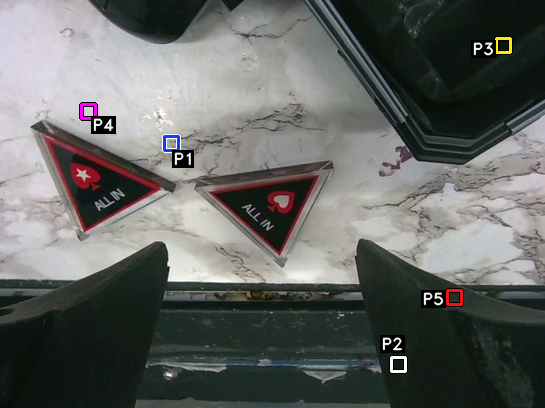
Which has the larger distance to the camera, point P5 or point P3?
point P3
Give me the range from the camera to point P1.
0.166 m
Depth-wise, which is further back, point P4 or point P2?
point P4
